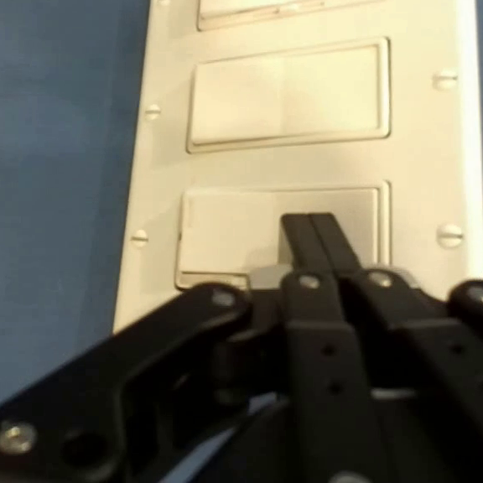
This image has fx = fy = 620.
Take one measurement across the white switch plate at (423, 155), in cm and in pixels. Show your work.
Actual size ≈ 10.8 cm
Opposite edges: (139, 109), (477, 93)
Size in the image = √((477 - 139)² + (109 - 93)²) = 338 px
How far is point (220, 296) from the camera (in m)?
0.118
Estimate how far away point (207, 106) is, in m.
0.204
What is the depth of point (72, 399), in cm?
9.2
